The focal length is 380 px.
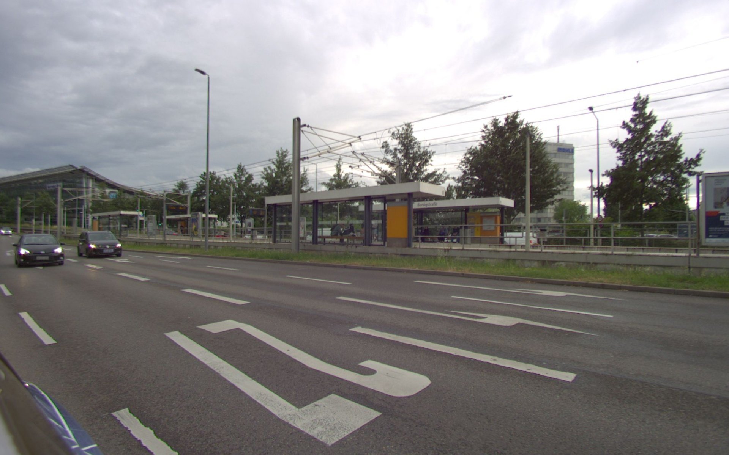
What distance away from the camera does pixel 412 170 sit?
43090 mm

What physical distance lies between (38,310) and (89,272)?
345 inches

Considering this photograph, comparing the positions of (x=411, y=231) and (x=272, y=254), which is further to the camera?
(x=272, y=254)

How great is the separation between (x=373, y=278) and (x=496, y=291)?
3.91 m

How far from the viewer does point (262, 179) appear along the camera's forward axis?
59.3 meters

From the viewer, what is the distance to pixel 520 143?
34.0 m

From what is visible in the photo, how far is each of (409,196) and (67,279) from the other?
13483mm

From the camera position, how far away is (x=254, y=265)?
673 inches

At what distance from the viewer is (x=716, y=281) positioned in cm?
863

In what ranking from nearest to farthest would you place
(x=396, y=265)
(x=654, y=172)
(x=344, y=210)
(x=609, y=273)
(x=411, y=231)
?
(x=609, y=273) → (x=396, y=265) → (x=411, y=231) → (x=654, y=172) → (x=344, y=210)

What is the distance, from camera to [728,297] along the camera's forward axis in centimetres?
759

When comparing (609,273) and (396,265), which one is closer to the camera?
(609,273)

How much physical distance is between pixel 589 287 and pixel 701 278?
105 inches

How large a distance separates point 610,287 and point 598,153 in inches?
1105

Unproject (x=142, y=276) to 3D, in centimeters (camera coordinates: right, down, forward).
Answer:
(-757, 172, 1325)

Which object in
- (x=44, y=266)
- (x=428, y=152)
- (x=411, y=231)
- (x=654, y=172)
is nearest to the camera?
(x=411, y=231)

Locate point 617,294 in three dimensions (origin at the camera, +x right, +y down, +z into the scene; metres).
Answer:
(5.67, 1.45, 8.31)

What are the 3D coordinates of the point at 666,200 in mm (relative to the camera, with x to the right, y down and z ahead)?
(23803, -1927, 29341)

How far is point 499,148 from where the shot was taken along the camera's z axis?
3526 cm

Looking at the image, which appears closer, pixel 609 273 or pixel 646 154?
pixel 609 273

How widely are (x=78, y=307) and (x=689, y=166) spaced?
1455 inches

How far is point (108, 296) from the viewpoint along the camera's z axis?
29.4 feet

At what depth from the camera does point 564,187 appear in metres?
34.5
